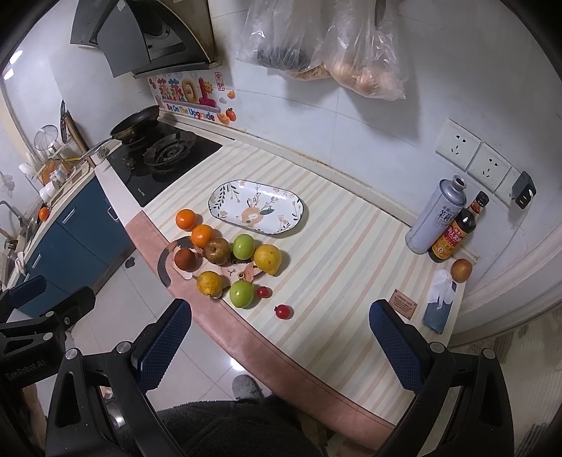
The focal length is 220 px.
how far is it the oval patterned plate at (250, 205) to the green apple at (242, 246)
About 16.7 centimeters apart.
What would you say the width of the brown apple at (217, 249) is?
Probably around 6.4 centimeters.
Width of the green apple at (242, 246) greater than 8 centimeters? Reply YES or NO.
NO
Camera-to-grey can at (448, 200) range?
It's 35.2 centimeters away.
